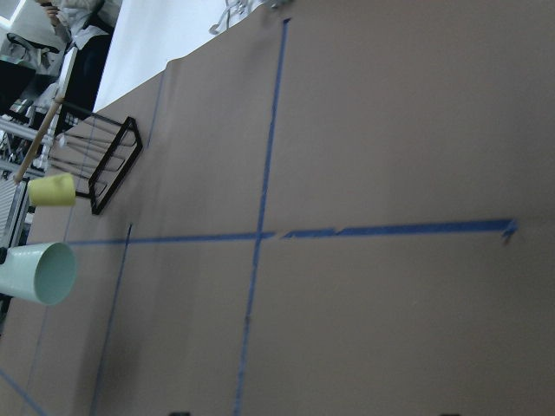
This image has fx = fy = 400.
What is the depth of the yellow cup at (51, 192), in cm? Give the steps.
Actual size: about 6.4 cm
Endpoints: (50, 176), (52, 205)
Size in pixels = sqrt((52 - 50)^2 + (205 - 176)^2) = 29 px
Depth = focal length * actual size / size in pixels = 400 * 6.4 / 29 = 88.3 cm
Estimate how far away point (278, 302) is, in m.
0.481
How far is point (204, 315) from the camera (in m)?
0.578
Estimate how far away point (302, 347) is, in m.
0.439
